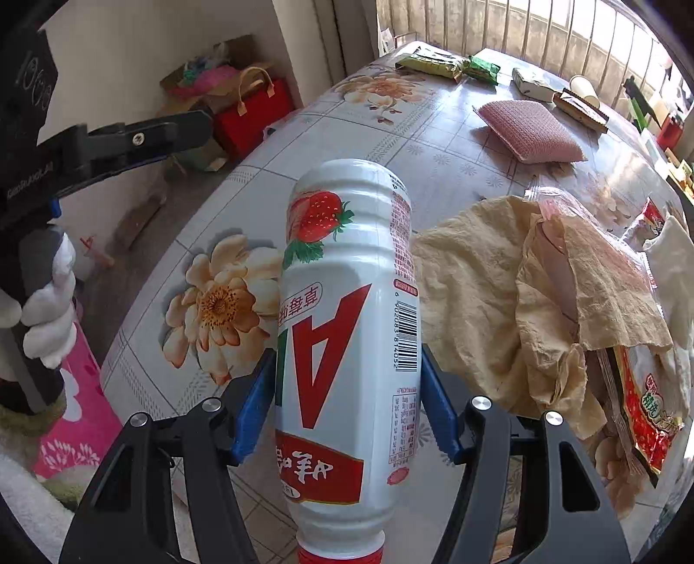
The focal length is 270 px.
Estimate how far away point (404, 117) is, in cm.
23.1
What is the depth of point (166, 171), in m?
1.04
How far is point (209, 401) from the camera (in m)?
0.07
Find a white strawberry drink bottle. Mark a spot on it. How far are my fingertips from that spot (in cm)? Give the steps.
Where the fingertips would meet: at (346, 360), depth ≈ 12.9 cm
White strawberry drink bottle: at (348, 343), depth ≈ 8.1 cm
Forward = object depth - fingertip depth = 8.1 - 12.9 = -4.8 cm
Right of the fingertips ≈ 0.0 cm
Down from the fingertips ≈ -1.9 cm
Distance = √(forward² + right² + down²) = √((-4.8)² + 0.0² + (-1.9)²) = 5.2 cm
